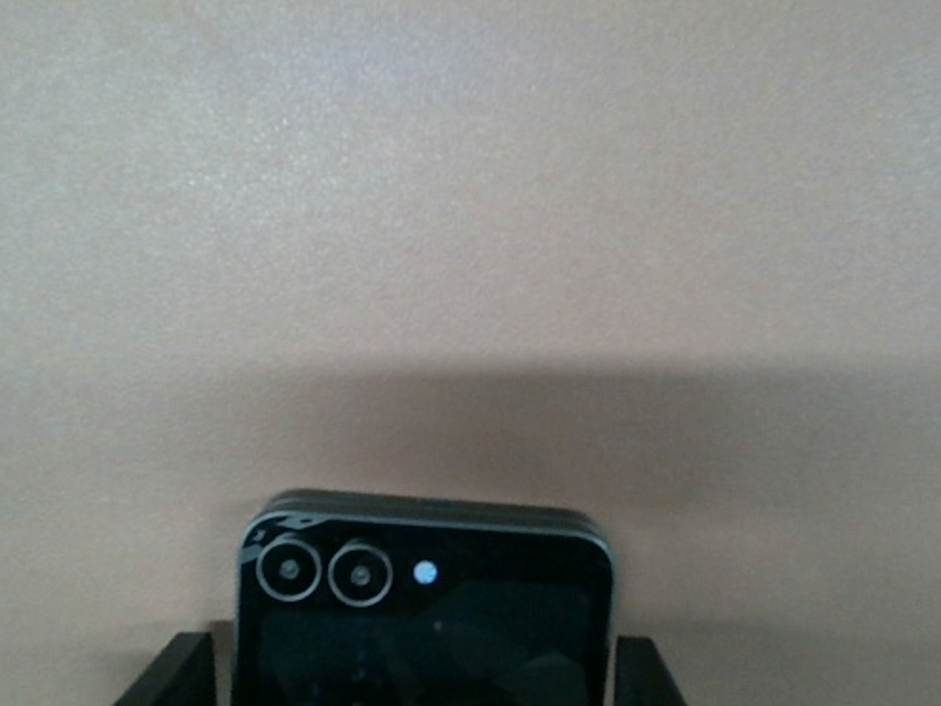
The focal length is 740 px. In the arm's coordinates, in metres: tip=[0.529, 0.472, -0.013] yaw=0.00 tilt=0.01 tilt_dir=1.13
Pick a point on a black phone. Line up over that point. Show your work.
Black phone: pixel (420, 659)
Where the gripper would land: (421, 659)
Error right in the image ~ 0.001 m
Error up in the image ~ 0.011 m
Image right, in the arm's axes = (cos(yaw), sin(yaw)) = (cos(0.00), sin(0.00)) = (1.000, 0.000)
Image up, in the arm's axes = (-sin(yaw), cos(yaw)) = (0.000, 1.000)
Move = error right * image right + error up * image up = 0.001 * (1.000, 0.000) + 0.011 * (0.000, 1.000) = (0.001, 0.011) m
Goal = tip + move = (0.529, 0.472) + (0.001, 0.011) = (0.530, 0.483) m
Length of the move = sqrt(0.001**2 + 0.011**2) = 0.011 m
Lined up before moving (within 0.02 m)? 0.011 < 0.02, so yes
